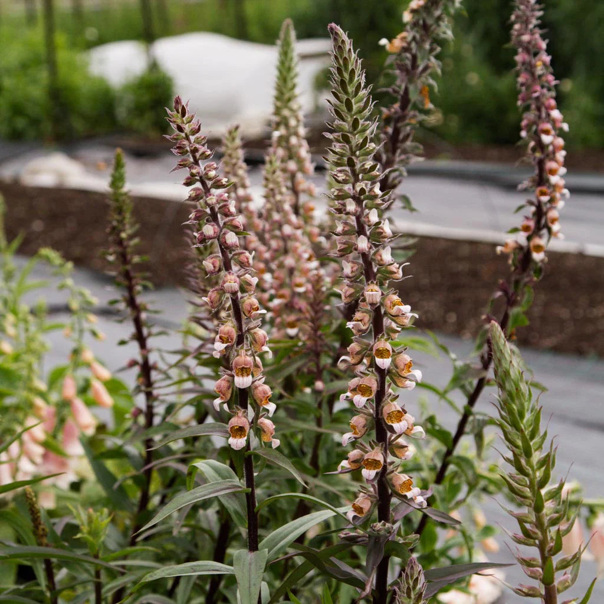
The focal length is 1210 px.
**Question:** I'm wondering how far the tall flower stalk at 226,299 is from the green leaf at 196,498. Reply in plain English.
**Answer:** Roughly 0.156 meters.

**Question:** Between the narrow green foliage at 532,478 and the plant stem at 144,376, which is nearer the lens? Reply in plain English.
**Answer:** That's the narrow green foliage.

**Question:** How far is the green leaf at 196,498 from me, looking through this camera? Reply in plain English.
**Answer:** It's roughly 0.908 meters from the lens.

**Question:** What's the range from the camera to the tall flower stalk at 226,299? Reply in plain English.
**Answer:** 0.953 meters.

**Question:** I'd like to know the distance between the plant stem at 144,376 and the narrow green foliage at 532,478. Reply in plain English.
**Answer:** Roughly 0.587 meters.

